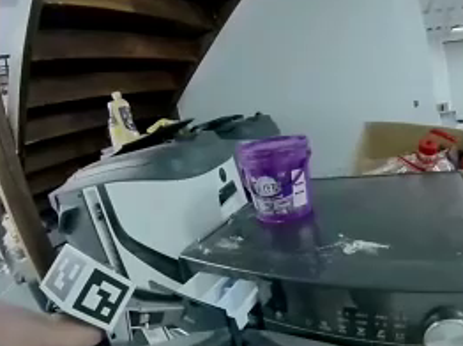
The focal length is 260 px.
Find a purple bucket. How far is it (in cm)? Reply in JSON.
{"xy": [273, 165], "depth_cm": 55.9}
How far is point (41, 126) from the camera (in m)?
1.426
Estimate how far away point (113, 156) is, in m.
0.914
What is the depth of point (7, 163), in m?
1.297
